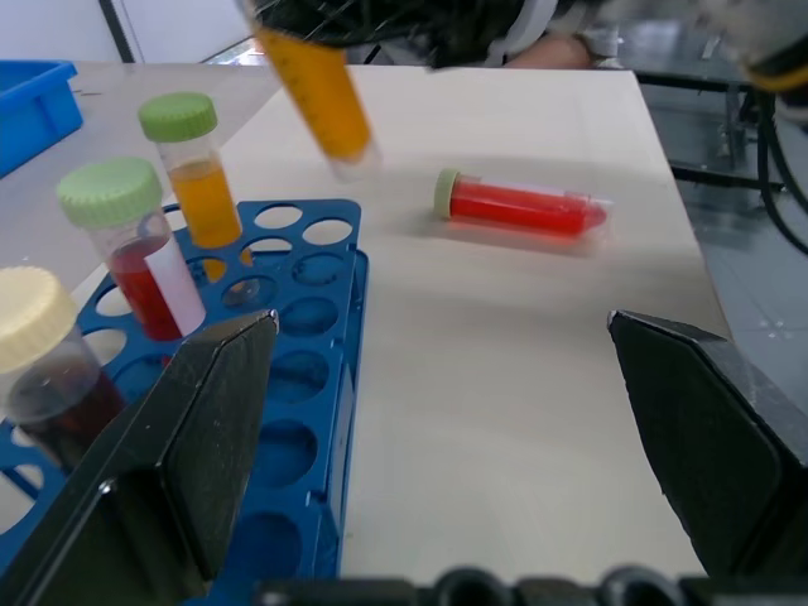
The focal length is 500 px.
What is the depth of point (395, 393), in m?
0.247
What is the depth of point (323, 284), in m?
0.254
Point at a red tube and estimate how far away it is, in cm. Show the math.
Location: (551, 211)
Edges: (435, 192), (606, 218)
Apparent size = sqrt((606 - 435)^2 + (218 - 192)^2) = 173 px
True size ≈ 11.5 cm
Depth = focal length * true size / apparent size = 500 * 11.5 / 173 = 33.2 cm
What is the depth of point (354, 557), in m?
0.189
